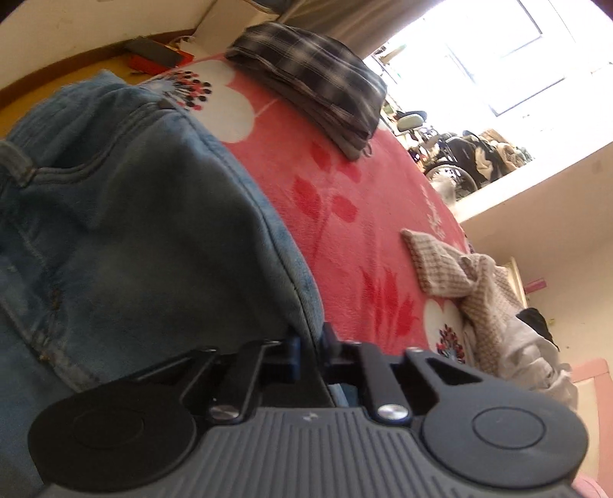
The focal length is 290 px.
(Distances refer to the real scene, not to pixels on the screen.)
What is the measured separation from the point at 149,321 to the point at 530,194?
77.36 inches

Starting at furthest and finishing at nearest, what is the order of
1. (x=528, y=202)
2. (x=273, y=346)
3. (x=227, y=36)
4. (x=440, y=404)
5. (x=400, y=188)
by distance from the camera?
(x=528, y=202)
(x=227, y=36)
(x=400, y=188)
(x=273, y=346)
(x=440, y=404)

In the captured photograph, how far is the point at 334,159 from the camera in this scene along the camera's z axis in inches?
15.07

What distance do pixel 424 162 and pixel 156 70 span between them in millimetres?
1965

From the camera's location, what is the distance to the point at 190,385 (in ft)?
0.230

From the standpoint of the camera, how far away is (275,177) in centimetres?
28.1

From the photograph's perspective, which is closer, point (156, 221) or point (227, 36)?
point (156, 221)

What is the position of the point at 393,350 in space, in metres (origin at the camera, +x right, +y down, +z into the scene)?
(0.099, 0.100, 0.314)

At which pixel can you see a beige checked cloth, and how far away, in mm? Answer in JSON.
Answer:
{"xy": [452, 268], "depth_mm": 478}

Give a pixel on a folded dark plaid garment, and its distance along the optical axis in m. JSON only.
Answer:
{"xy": [314, 81], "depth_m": 0.333}

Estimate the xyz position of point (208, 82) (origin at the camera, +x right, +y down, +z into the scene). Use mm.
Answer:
(-115, -211, 276)

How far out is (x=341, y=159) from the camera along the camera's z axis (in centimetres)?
40.1

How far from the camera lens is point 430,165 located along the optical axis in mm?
1994

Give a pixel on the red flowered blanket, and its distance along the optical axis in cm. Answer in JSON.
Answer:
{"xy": [345, 199], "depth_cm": 36.2}

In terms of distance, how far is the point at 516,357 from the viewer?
1.414ft

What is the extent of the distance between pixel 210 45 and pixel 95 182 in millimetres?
1414

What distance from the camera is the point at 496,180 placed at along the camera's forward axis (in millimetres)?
1683

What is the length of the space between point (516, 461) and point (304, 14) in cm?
166.8

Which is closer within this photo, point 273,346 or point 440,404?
point 440,404

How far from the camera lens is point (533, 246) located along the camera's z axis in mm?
1508
